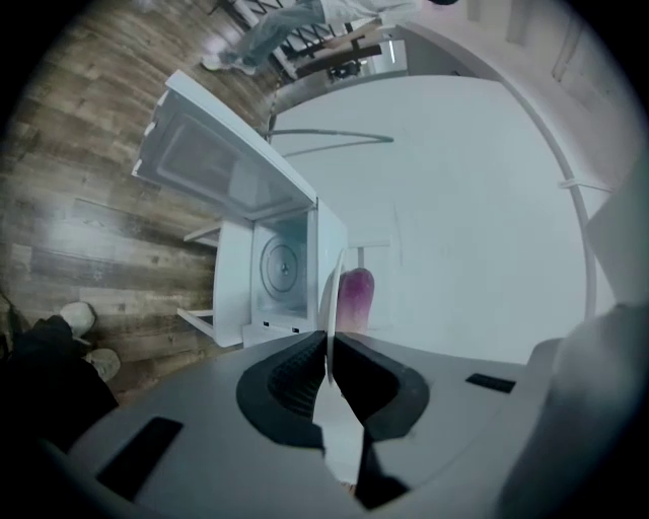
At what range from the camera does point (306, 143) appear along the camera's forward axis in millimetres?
859

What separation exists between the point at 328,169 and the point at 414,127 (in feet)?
1.795

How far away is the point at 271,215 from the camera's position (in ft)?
1.376

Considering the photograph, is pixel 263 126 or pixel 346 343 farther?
pixel 263 126

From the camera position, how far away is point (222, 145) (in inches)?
6.36

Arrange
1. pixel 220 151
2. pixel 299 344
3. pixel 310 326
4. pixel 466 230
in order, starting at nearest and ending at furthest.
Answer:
pixel 299 344, pixel 220 151, pixel 310 326, pixel 466 230

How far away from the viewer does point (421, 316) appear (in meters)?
0.531

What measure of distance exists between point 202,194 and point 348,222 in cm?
56.6

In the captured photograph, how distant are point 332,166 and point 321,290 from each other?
2.335ft

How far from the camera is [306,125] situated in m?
0.887

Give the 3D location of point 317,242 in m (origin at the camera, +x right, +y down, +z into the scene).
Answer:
(-0.019, -0.036, 0.358)

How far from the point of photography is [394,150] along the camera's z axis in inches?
25.33

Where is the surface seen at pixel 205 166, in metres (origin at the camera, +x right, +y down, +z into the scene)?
(-0.206, -0.156, 0.197)

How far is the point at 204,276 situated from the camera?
0.644 m

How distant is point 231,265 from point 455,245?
80.5 centimetres

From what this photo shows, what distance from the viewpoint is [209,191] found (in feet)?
0.892

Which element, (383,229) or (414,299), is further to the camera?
(383,229)

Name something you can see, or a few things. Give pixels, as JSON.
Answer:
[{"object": "eggplant", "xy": [355, 297]}]
